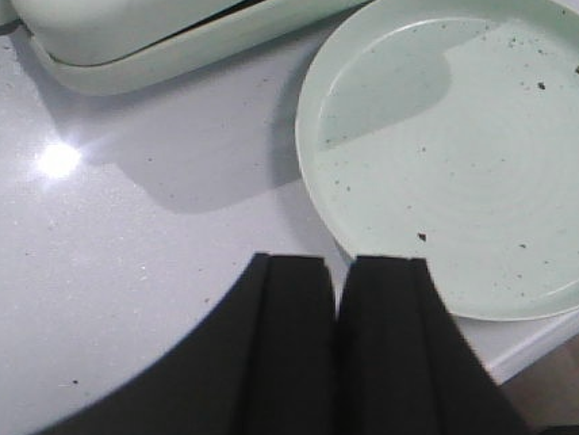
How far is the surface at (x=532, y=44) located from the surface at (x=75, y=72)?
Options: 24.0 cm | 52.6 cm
24.0 cm
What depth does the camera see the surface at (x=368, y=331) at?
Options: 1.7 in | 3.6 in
3.6 in
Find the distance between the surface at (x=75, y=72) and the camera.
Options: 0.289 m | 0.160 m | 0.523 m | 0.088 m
0.289 m
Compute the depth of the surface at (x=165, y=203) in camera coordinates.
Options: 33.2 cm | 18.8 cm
33.2 cm
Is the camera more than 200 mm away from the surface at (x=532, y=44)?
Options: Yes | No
Yes
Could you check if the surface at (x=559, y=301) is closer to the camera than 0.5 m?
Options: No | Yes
Yes
